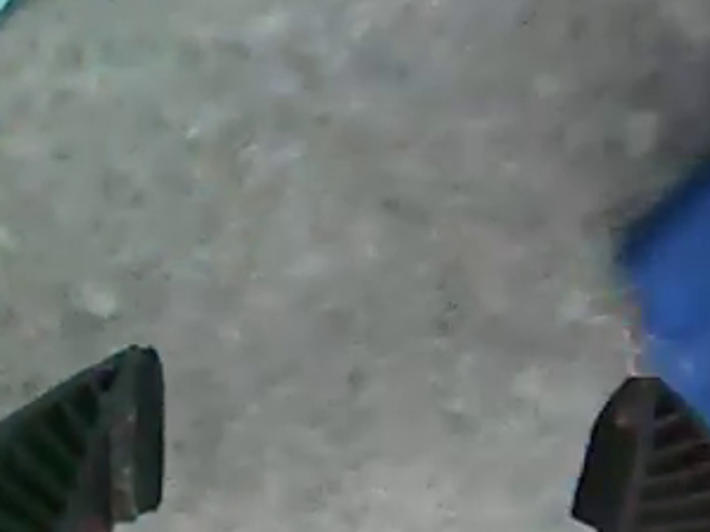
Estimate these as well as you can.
1. The point at <283, 236> is how far from the camera (cm)? Number only.
23.9
2. Estimate the camera's range to the point at <169, 385>. Measure in cm. Number only.
24.9
3. How far off is the point at <355, 217> from whoever took this picture (cm)? Number only.
24.1
4. Okay, the point at <150, 492> versus the point at <41, 91>: which one's closer to the camera?
point at <150, 492>
5. What's the distance to the point at <46, 516> from the camera position (cm)? Number only.
10.1
